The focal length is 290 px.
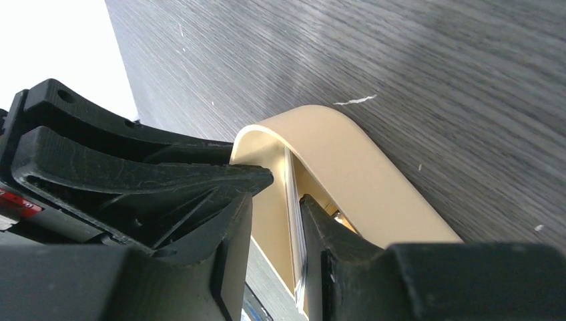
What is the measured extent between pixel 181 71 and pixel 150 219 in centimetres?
18.2

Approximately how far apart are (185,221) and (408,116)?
0.126 metres

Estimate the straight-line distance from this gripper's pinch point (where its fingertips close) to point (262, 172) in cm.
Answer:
2.9

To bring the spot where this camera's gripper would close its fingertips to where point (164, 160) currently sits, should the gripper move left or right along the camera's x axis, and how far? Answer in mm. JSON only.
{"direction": "left", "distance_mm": 61}

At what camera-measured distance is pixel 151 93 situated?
0.417 meters

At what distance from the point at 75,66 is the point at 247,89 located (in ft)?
1.562

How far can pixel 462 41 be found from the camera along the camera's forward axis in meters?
0.091

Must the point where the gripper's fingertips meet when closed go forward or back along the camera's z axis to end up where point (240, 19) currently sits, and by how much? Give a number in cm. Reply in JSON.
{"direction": "forward", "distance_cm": 2.7}

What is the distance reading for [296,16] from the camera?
14.1cm

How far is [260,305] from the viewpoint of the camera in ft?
1.410

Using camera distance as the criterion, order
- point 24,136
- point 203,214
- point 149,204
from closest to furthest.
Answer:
point 24,136 < point 149,204 < point 203,214

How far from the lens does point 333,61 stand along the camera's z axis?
0.135 m

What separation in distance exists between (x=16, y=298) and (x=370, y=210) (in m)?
0.099

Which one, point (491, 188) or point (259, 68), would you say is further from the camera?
point (259, 68)

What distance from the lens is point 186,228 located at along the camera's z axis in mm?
168

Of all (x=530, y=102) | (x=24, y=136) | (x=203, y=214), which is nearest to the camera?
(x=530, y=102)

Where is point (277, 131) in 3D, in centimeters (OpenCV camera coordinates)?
(-0.1, -1.4, 12.2)

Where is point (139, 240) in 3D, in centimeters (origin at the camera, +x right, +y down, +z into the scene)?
(-7.0, 3.8, 14.4)

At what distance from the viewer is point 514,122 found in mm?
89

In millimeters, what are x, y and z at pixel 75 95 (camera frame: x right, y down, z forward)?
(-100, -33, 139)

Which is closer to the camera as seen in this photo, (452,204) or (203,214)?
(452,204)

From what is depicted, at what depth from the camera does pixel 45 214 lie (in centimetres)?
11.4

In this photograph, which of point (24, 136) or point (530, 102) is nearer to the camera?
point (530, 102)

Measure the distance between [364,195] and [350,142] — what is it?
26 mm

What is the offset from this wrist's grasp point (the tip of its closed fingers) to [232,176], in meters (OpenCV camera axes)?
(-0.023, -0.011, 0.013)

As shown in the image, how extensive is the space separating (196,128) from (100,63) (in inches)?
13.93

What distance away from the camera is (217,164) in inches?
6.99
